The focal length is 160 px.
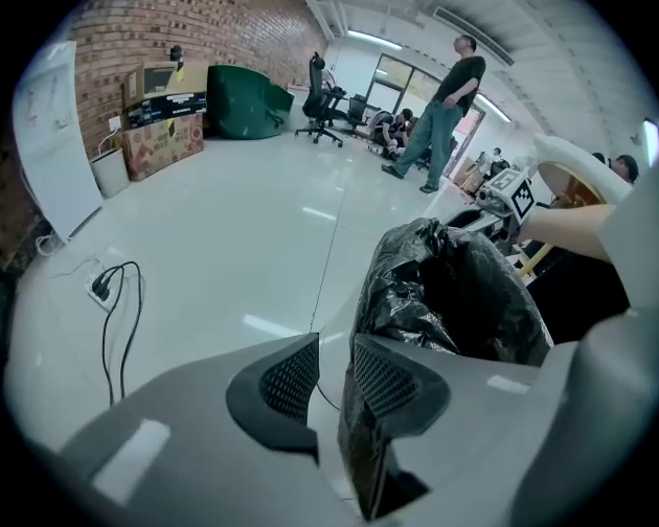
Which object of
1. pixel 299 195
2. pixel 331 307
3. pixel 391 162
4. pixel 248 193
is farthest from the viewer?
pixel 391 162

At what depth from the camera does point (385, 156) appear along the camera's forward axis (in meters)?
2.37

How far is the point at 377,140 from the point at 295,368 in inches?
139.64

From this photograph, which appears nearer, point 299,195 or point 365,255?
point 365,255

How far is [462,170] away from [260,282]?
5.91 metres

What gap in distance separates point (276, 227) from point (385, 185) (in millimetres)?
1098

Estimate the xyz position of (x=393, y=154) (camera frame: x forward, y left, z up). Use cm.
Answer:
(227.9, -110.5, 189.2)

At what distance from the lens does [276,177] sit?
826mm

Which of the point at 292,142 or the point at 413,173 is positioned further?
the point at 413,173

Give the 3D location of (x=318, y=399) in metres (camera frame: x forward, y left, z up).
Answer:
(0.270, 0.024, -0.284)

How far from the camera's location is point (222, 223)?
0.50 metres

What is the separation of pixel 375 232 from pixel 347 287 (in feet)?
1.15

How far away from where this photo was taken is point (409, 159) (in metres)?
1.54

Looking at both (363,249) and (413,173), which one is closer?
(363,249)

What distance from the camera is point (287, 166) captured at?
968 millimetres

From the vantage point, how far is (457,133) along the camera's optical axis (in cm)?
327.3

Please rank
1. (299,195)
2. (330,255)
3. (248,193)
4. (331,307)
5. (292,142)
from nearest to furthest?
(331,307) → (330,255) → (248,193) → (299,195) → (292,142)

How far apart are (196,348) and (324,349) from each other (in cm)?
29.0

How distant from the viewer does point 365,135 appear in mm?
3668

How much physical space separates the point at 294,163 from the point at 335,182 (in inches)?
14.34

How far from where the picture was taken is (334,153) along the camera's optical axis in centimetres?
156.6

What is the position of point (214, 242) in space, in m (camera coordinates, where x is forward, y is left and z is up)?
(0.447, 0.371, 0.068)

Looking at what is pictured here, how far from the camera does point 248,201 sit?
2.032ft
